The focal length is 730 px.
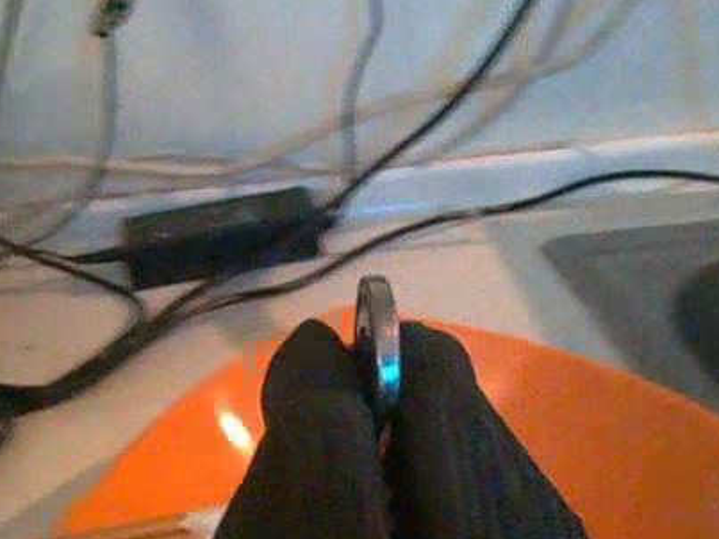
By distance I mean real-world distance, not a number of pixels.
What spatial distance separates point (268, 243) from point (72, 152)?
0.16 meters

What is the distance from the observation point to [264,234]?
484mm

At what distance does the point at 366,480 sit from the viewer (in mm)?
65

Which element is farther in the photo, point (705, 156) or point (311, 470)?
point (705, 156)

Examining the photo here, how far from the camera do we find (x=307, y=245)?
0.49 meters

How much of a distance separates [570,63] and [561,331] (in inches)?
7.96

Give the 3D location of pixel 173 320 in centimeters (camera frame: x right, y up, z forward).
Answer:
(-11.4, -3.1, 43.5)

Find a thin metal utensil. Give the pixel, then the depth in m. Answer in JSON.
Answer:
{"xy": [375, 339], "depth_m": 0.085}

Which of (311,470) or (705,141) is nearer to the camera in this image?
(311,470)

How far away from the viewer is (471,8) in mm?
481

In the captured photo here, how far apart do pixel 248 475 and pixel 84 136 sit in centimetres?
47.6

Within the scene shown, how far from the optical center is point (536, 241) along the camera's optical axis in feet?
1.64

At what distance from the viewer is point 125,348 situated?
0.41m

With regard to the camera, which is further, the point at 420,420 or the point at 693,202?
the point at 693,202

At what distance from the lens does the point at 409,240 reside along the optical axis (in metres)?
0.51

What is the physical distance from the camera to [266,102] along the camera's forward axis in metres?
0.50

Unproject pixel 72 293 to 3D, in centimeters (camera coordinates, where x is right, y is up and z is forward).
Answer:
(-19.4, -1.6, 47.1)

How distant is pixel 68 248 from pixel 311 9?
235 mm
